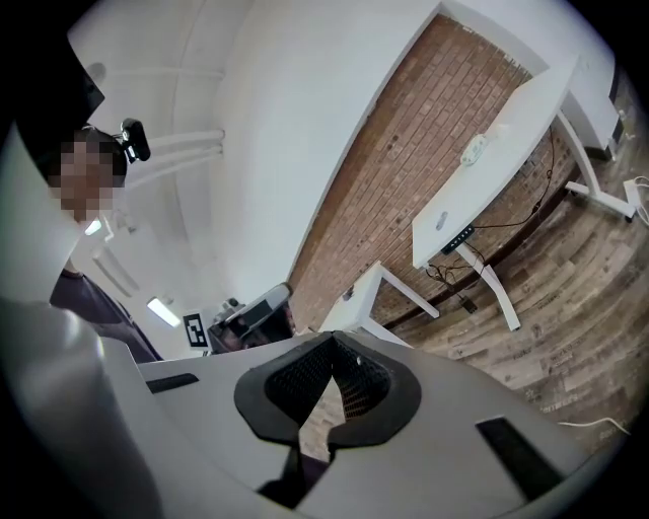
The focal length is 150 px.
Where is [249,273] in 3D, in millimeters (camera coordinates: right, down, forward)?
(-1276, 248, 2281)

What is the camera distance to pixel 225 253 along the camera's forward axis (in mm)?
2410

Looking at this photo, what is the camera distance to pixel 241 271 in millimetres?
2403

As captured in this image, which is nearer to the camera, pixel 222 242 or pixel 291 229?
pixel 291 229

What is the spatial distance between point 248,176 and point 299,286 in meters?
1.462

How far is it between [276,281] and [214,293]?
257.7 cm

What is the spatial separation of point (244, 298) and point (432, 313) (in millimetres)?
3447

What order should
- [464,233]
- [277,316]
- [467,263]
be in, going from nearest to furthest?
[277,316] → [464,233] → [467,263]

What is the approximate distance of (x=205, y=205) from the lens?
184.2 cm

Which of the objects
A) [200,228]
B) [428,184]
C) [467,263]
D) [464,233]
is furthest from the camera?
[200,228]

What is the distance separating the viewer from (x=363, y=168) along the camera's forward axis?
968 millimetres

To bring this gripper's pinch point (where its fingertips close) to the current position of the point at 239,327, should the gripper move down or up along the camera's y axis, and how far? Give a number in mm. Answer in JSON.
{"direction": "down", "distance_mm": 60}

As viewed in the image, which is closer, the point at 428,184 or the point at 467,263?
the point at 428,184

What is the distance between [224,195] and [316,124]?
1.464m

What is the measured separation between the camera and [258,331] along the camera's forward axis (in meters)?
0.229

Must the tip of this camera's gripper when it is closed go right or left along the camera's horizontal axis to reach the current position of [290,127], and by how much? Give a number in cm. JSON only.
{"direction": "left", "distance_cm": 27.6}

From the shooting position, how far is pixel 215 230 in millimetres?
2189

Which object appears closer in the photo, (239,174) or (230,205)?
(239,174)

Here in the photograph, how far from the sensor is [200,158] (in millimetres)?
1104

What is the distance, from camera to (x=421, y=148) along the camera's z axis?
0.738 metres

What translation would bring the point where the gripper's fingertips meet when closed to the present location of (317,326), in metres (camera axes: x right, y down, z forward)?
(-0.192, 1.121, 2.349)

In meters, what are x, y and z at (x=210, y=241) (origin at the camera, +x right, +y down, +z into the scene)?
(-2.160, -0.290, 2.356)

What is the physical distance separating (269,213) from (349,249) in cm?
85.4

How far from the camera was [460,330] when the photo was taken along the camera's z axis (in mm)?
816

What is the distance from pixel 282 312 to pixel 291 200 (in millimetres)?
1149

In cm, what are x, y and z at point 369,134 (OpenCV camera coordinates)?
(26.2, -81.1, 82.7)

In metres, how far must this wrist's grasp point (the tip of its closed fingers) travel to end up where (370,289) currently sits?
0.926
